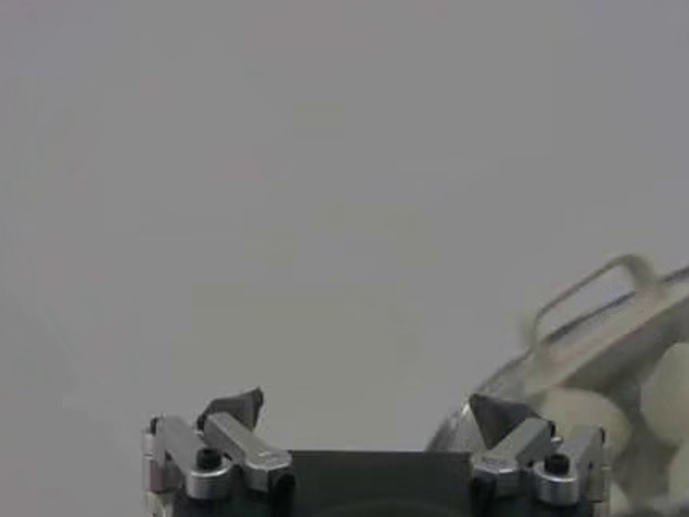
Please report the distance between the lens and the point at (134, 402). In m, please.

About 0.642m

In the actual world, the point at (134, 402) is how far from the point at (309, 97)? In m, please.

About 0.427m

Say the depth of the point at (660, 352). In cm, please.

About 38.9cm

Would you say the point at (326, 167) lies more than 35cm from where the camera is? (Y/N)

Y

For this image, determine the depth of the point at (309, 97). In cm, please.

About 63.6cm

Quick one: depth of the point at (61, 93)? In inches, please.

About 25.5in

